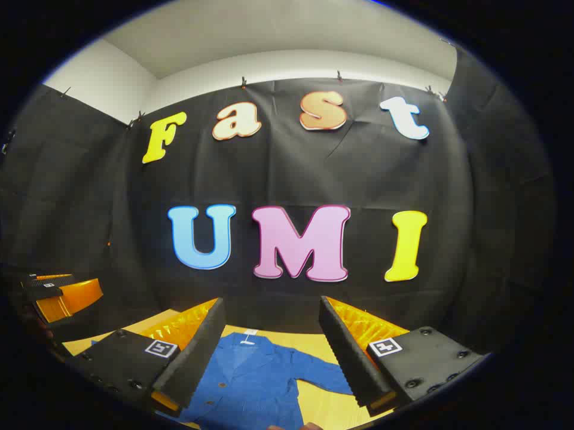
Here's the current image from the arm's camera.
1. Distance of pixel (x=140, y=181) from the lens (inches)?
32.4
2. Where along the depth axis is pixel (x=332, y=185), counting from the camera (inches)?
26.3
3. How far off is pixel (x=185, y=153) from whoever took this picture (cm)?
78.3
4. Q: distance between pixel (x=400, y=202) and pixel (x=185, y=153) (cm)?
96.8
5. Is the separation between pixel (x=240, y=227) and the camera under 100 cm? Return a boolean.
True
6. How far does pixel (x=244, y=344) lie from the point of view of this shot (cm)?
56.7
